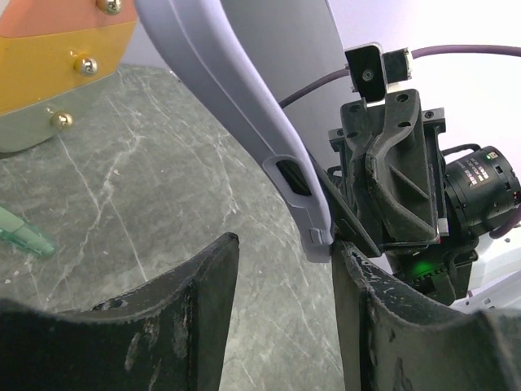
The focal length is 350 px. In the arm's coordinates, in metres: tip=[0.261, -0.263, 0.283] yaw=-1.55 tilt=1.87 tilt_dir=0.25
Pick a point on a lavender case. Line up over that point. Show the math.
Lavender case: pixel (224, 90)
Where the gripper would land: below the image
Offset right in the image ~ -0.050 m
Offset up in the image ~ -0.063 m (measured in the arm's xy plane; from this camera angle, the point appears above the landing spot)
Image right, in the arm's axes = (cos(yaw), sin(yaw)) = (cos(-1.55), sin(-1.55)) = (0.021, -1.000)
Image up, in the arm's axes = (-sin(yaw), cos(yaw)) = (1.000, 0.021)
Move = offset right * image right + offset up * image up = -0.050 * (0.021, -1.000) + (-0.063) * (1.000, 0.021) = (-0.064, 0.049) m
Target = tip + move = (0.261, -0.263) + (-0.064, 0.049) = (0.197, -0.214) m
Distance to move = sqrt((-0.064)**2 + 0.049**2) = 0.081 m
Lined up before moving (within 0.02 m)? 0.081 >= 0.02, so no
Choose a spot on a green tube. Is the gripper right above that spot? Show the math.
Green tube: pixel (6, 226)
Where the gripper would land: below the image
Offset right in the image ~ -0.160 m
Offset up in the image ~ 0.151 m
Image right, in the arm's axes = (cos(yaw), sin(yaw)) = (cos(-1.55), sin(-1.55)) = (0.021, -1.000)
Image up, in the arm's axes = (-sin(yaw), cos(yaw)) = (1.000, 0.021)
Move = offset right * image right + offset up * image up = -0.160 * (0.021, -1.000) + 0.151 * (1.000, 0.021) = (0.148, 0.163) m
Target = tip + move = (0.261, -0.263) + (0.148, 0.163) = (0.409, -0.100) m
Distance to move = sqrt(0.148**2 + 0.163**2) = 0.220 m
Lined up (within 0.02 m)? 0.220 >= 0.02, so no
